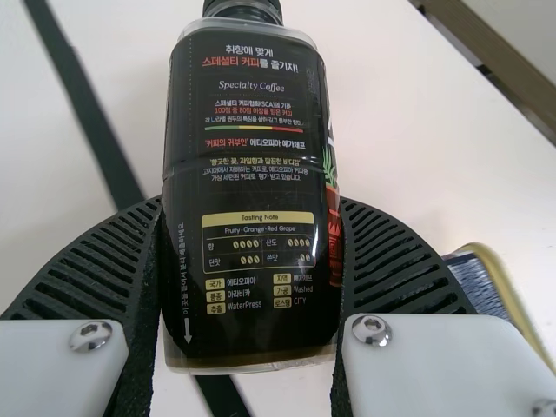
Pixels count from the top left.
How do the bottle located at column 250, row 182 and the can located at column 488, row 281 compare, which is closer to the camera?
the bottle
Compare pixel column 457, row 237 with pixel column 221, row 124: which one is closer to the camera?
pixel column 221, row 124
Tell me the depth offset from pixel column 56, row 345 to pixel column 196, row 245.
3.2 cm
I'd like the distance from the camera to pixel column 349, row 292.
8.0 cm
